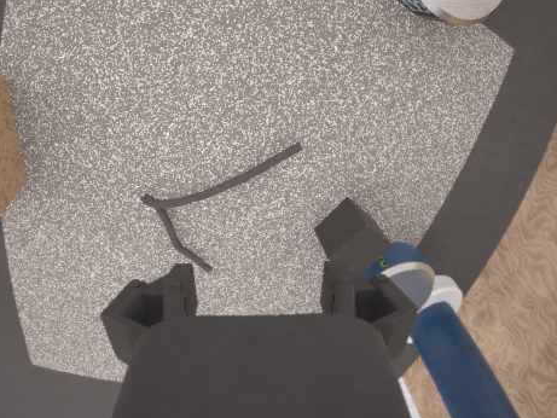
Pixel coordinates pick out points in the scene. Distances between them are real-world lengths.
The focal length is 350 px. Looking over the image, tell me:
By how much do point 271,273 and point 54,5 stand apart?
0.242 meters

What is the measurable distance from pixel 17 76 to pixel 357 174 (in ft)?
0.759

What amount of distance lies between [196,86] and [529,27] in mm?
263

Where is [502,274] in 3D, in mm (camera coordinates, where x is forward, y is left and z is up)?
(531, -402, -121)

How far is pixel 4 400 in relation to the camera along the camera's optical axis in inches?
13.36

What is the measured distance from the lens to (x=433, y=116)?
228 millimetres

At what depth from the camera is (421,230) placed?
0.289 m

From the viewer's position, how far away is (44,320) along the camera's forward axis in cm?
26.0

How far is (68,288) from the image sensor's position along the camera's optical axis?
0.802 ft

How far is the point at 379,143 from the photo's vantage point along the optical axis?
9.09 inches

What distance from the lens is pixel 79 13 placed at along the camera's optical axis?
0.474 feet

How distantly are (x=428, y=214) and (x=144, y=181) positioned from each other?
0.226 meters

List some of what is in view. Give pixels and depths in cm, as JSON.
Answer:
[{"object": "cube", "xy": [352, 237], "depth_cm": 22.5}]

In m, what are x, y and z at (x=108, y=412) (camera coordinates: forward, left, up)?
(0.377, 0.223, -0.281)

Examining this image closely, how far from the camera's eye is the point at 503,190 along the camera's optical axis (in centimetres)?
29.1
